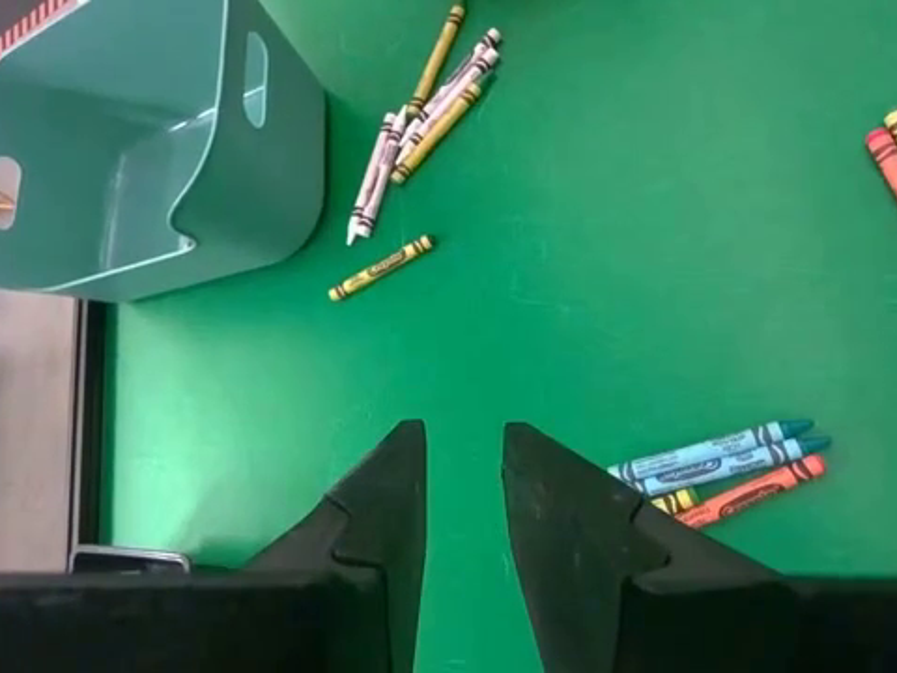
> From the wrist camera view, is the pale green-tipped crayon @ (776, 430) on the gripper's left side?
no
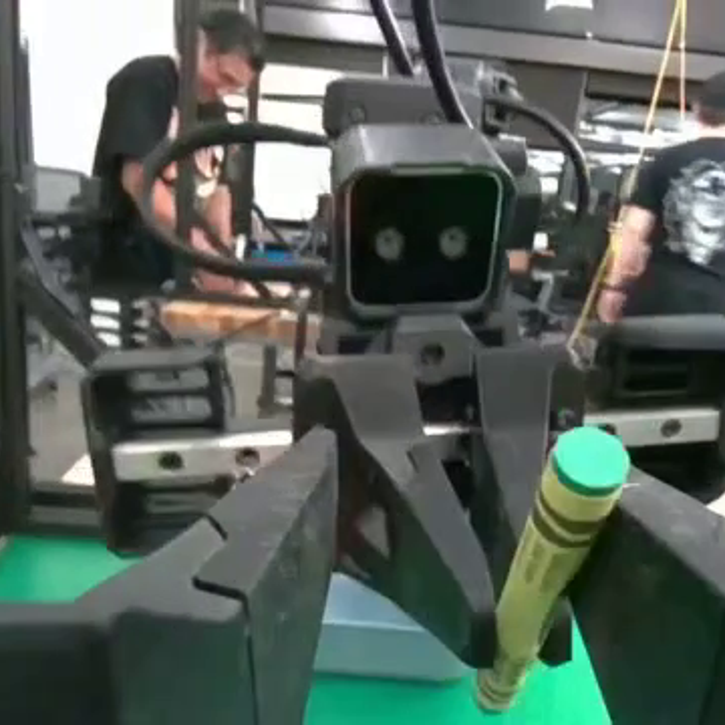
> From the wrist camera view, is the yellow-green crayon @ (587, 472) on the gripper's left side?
no
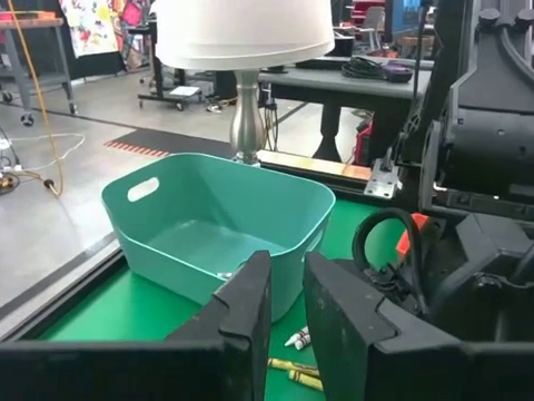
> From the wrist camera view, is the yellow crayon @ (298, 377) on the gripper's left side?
no
